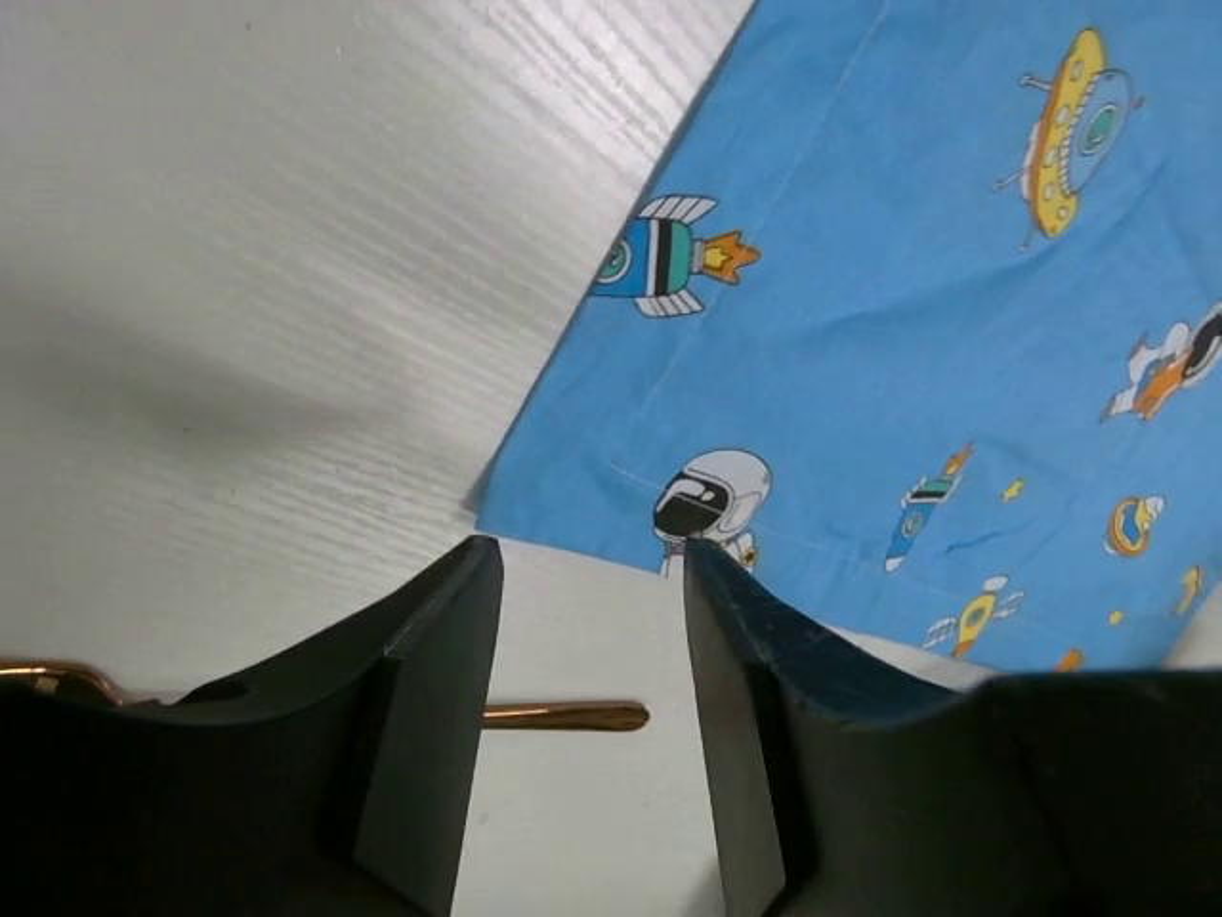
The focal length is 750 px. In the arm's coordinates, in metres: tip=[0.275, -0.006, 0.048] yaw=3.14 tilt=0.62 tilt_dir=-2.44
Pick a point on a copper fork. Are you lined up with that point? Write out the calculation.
Copper fork: pixel (573, 719)
Where the gripper would land if it went straight down: (514, 469)
Error right in the picture ≈ 0.014 m
Error up in the picture ≈ -0.096 m
Picture right, in the arm's axes = (cos(yaw), sin(yaw)) = (cos(3.14), sin(3.14)) = (-1.000, 0.002)
Picture up, in the arm's axes = (-sin(yaw), cos(yaw)) = (-0.002, -1.000)
Move = error right * picture right + error up * picture up = 0.014 * (-1.000, 0.002) + (-0.096) * (-0.002, -1.000) = (-0.014, 0.096) m
New position = tip + move = (0.275, -0.006) + (-0.014, 0.096) = (0.261, 0.090) m
Distance to move = sqrt((-0.014)^2 + 0.096^2) = 0.097 m
Lined up (within 0.02 m)? 0.097 >= 0.02, so no
